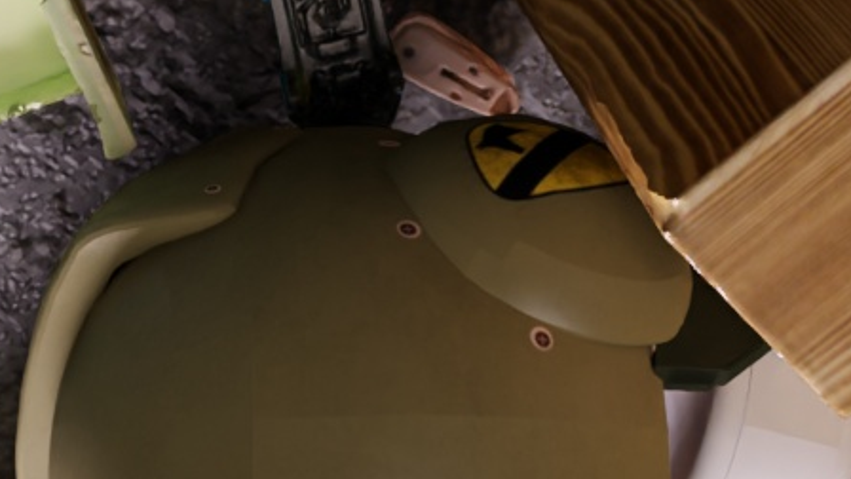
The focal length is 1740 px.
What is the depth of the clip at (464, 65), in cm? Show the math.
Edges: (391, 31), (520, 108)
Actual size ≈ 6.1 cm
Size in the image = √((520 - 391)² + (108 - 31)²) = 150 px
Distance = focal length · actual size / size in the image = 1740 · 6.1 / 150 = 70.8 cm
